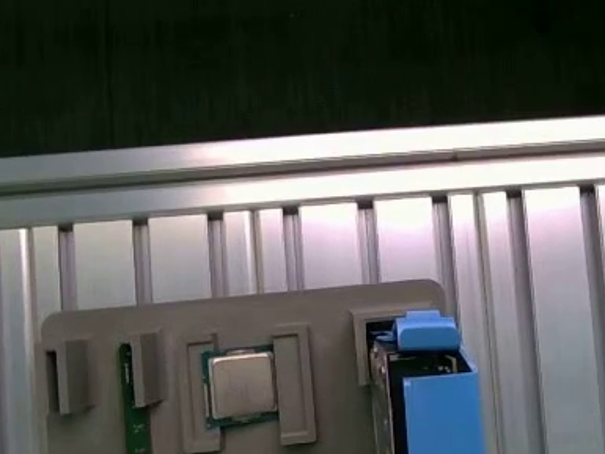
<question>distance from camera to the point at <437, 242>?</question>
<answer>320 mm.</answer>
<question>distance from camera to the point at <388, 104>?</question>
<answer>1147 mm.</answer>
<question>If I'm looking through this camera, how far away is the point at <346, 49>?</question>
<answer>1170 mm.</answer>
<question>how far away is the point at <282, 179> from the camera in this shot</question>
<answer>333 mm.</answer>
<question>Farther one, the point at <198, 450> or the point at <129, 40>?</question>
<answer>The point at <129, 40>.</answer>
